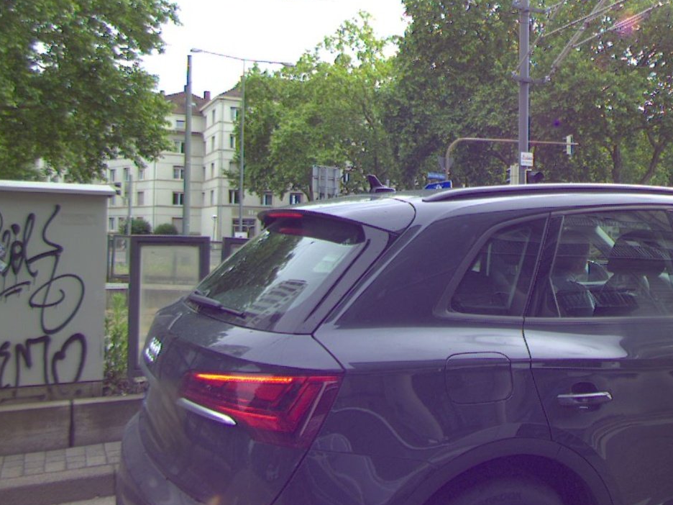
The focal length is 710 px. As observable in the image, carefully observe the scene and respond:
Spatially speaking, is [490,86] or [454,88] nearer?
[490,86]

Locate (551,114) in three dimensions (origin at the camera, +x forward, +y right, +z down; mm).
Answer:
(36166, 11465, -7060)

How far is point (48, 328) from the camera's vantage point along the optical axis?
4.56 m

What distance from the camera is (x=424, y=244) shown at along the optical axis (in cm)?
226

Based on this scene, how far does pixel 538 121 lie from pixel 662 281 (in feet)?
119

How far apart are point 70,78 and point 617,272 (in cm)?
3553

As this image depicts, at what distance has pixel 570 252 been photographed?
3.51 meters

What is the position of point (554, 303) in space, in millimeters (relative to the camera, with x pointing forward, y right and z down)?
(3400, 1083, 245)

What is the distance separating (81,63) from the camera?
106ft

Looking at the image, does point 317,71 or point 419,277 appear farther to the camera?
point 317,71

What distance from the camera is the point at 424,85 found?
51772 mm

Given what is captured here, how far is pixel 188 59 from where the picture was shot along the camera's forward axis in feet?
109

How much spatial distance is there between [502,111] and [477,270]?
133ft

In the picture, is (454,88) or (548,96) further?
(454,88)

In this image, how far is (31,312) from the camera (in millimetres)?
4505

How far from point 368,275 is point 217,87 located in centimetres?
8304

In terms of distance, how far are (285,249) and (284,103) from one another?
205 ft

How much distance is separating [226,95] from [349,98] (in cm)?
2908

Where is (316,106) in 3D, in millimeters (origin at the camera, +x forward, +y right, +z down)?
(59373, -1417, -11654)

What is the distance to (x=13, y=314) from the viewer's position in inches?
176

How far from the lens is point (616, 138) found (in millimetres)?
41812

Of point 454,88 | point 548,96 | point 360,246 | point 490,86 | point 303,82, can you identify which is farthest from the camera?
point 303,82

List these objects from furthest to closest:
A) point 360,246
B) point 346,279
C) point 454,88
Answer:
point 454,88, point 360,246, point 346,279
